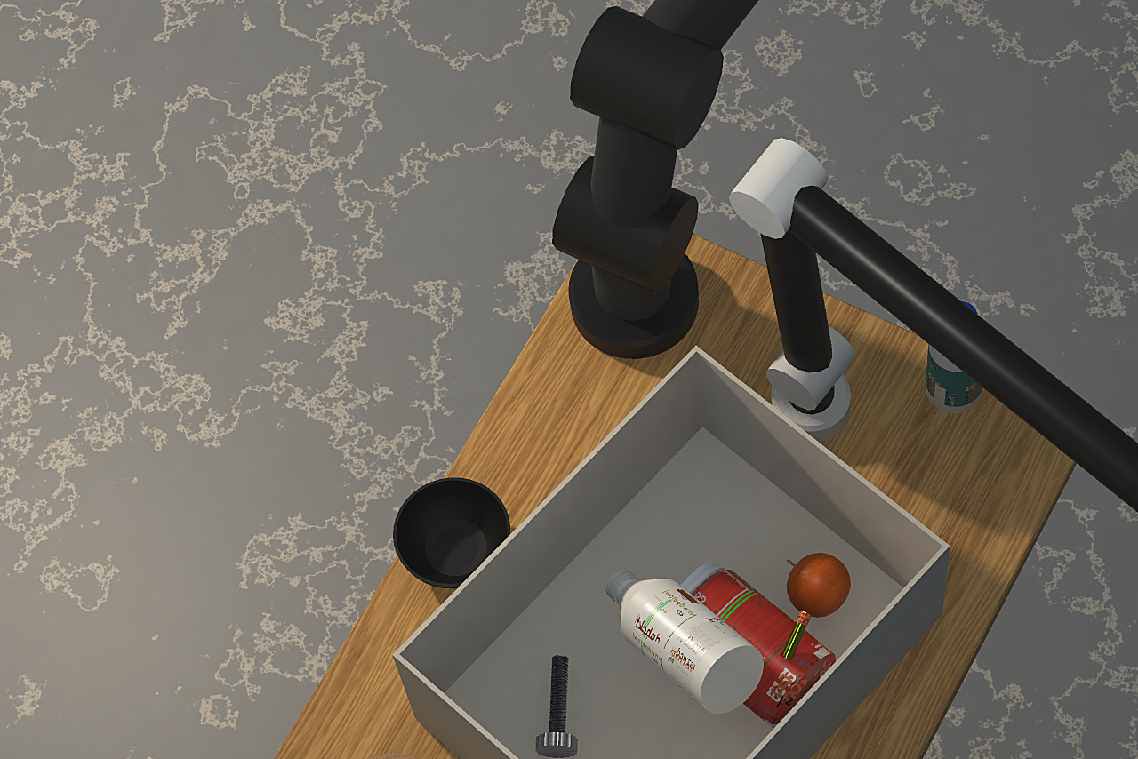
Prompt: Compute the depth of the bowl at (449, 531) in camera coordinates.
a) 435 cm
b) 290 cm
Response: b)

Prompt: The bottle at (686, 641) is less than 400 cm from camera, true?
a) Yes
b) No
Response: a)

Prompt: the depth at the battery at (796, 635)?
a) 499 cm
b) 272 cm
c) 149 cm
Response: b)

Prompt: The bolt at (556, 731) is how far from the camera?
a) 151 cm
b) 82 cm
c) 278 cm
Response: c)

